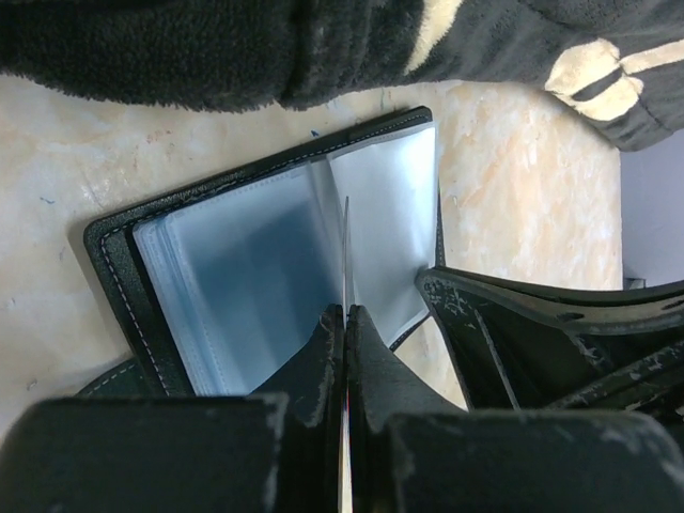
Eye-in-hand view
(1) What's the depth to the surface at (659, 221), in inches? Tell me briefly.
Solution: Roughly 21.2 inches.
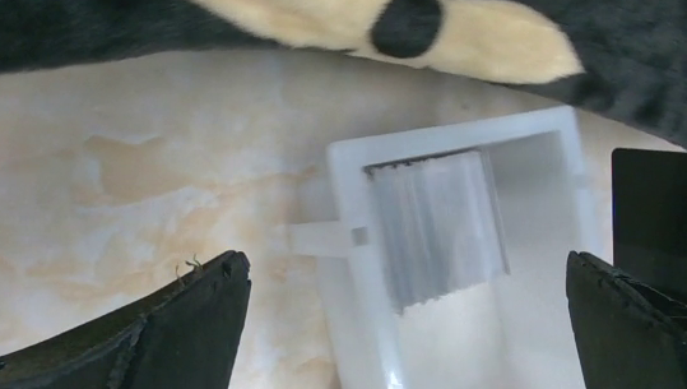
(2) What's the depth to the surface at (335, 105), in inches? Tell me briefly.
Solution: Roughly 11.2 inches.
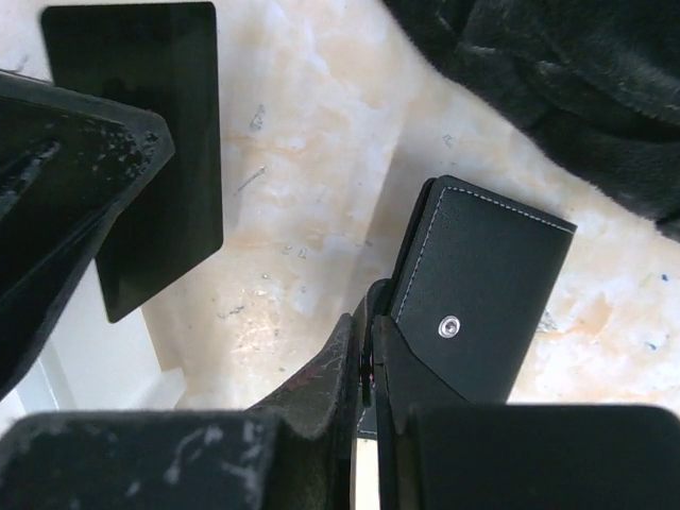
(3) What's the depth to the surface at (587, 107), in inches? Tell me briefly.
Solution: Roughly 6.0 inches.
